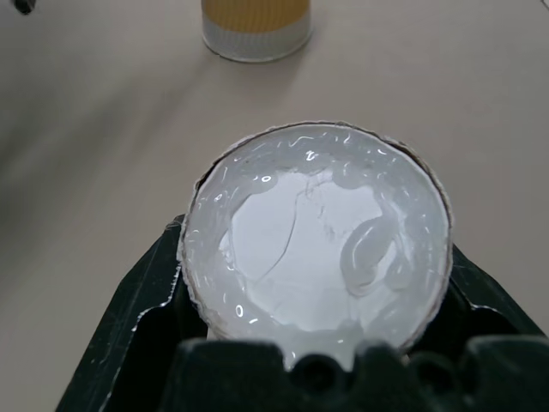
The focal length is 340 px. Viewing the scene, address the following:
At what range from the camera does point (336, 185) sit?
76 millimetres

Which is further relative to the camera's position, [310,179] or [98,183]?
[98,183]

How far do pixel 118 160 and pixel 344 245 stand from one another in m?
0.140

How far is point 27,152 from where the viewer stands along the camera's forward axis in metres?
0.172

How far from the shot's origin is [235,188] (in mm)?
77

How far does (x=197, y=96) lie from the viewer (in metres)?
0.194

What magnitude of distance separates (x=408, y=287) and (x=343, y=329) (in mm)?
15

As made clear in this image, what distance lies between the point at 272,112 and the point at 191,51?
0.072 m

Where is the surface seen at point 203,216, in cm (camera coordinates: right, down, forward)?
(-1.5, 0.3, 7.5)

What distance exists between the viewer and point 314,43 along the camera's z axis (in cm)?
21.9

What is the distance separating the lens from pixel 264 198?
0.251 feet

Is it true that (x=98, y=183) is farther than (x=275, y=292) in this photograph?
Yes

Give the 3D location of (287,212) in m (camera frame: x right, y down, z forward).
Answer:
(0.004, 0.002, 0.075)

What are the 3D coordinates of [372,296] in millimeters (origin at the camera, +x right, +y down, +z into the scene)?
(20, 18, 66)

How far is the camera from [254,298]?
6.7 cm

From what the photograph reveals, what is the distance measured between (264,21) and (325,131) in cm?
13.8

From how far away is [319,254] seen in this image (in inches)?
2.80

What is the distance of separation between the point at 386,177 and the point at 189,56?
0.588 ft

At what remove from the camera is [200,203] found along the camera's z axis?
0.249 feet

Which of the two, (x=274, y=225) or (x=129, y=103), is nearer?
(x=274, y=225)

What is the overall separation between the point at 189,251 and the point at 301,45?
18.3cm
